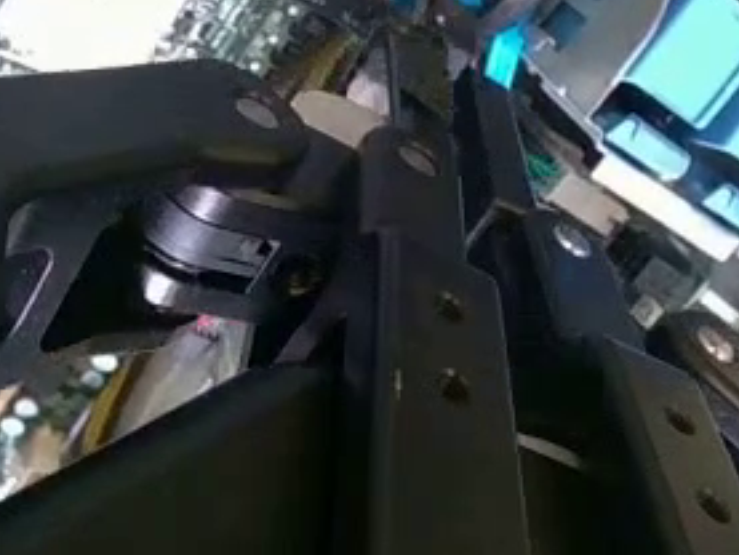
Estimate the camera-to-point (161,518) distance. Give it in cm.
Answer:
7.1 cm or so.
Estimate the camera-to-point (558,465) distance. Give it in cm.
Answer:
9.3 cm or so.
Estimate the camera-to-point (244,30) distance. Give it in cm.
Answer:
32.9 cm or so.
